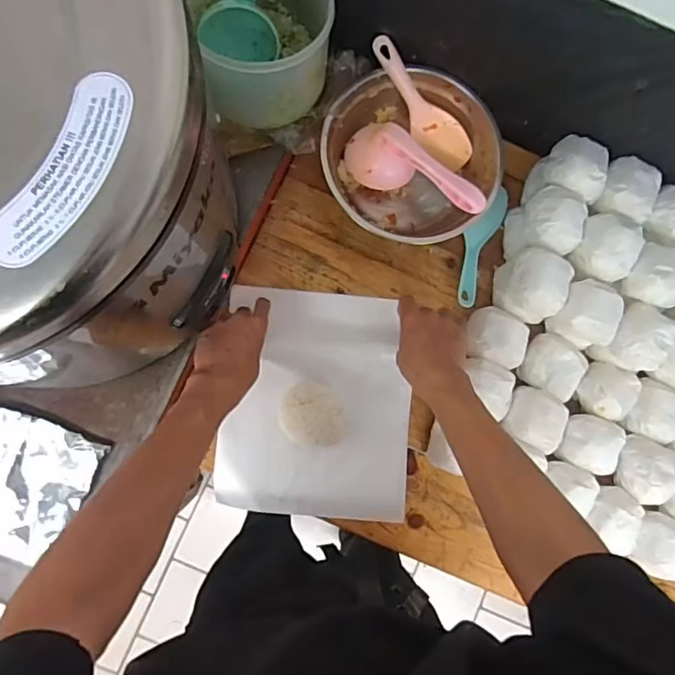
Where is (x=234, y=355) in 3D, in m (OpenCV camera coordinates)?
(-0.113, 0.020, 0.584)

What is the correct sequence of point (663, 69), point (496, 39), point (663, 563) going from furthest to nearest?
point (663, 563)
point (496, 39)
point (663, 69)

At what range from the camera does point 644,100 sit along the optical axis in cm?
60.6

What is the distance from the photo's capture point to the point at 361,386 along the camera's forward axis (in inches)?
28.02

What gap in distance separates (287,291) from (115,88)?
0.405 metres

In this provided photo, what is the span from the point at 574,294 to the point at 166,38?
21.69 inches

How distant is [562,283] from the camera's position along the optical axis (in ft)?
2.196

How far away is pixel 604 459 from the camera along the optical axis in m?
0.701

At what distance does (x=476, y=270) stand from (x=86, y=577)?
571mm

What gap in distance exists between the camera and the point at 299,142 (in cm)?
66.8

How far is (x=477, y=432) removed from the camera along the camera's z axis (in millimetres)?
504

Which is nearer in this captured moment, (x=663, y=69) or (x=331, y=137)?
(x=663, y=69)

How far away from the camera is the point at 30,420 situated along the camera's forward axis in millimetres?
609

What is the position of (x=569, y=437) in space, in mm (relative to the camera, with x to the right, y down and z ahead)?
(309, 133, 709)

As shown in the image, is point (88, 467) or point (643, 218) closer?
point (88, 467)

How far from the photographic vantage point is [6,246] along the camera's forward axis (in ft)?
0.982

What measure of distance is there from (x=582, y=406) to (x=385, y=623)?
445mm

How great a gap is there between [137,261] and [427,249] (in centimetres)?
48.1

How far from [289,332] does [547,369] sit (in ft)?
1.131

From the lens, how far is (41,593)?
349 millimetres

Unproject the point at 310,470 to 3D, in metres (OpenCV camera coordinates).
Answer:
(-0.036, 0.176, 0.707)

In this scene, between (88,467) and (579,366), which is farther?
(579,366)

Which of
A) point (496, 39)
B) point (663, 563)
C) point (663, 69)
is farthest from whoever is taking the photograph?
point (663, 563)
